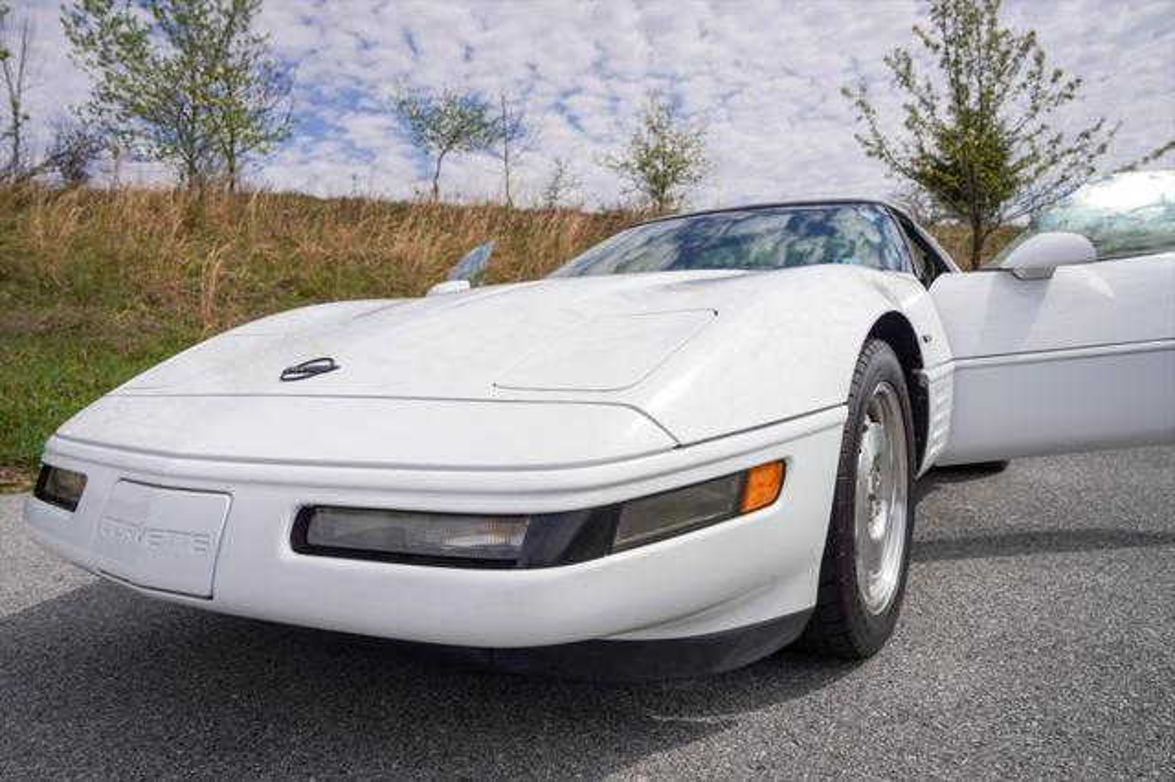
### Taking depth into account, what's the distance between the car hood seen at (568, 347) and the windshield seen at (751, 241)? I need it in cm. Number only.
130

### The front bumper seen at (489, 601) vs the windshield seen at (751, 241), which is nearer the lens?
front bumper

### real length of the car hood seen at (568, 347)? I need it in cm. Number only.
173

